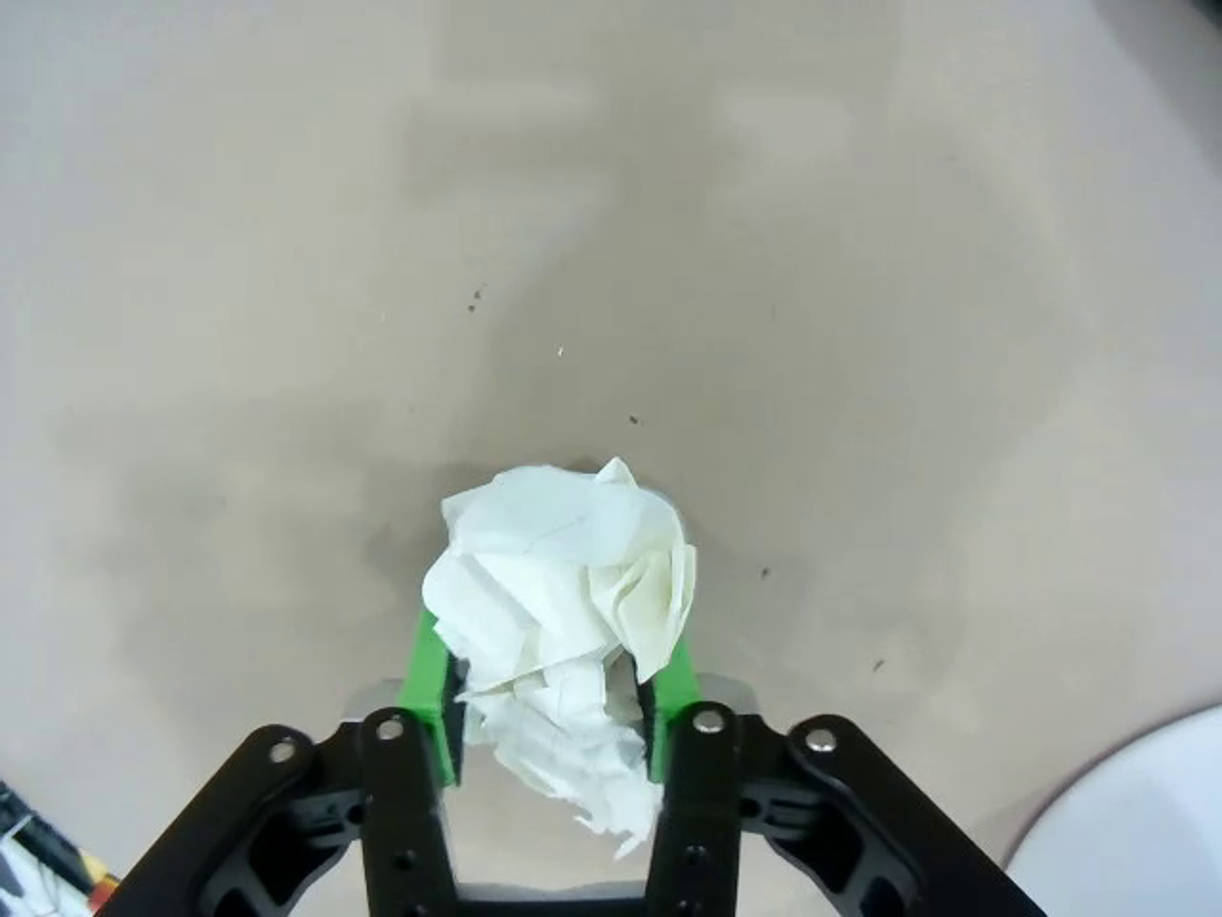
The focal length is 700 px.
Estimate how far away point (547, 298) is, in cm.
12.0
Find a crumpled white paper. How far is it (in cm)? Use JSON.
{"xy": [562, 575], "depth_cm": 12.0}
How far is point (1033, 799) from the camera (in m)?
0.189
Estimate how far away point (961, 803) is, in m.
0.188
